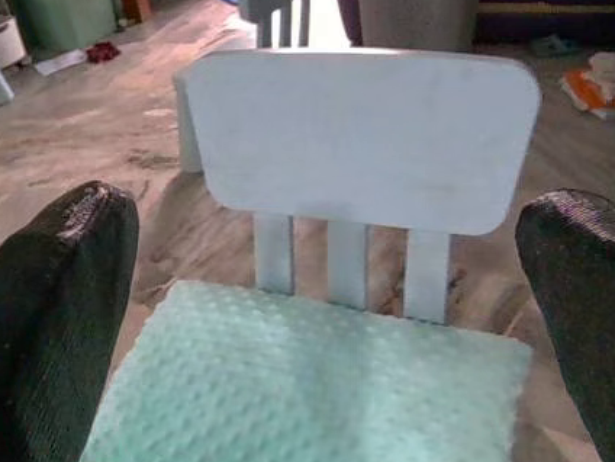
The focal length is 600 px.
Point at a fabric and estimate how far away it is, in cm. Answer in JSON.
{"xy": [315, 408], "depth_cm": 56.0}
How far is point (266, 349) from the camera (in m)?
0.616
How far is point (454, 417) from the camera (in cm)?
53.8
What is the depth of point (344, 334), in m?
0.623
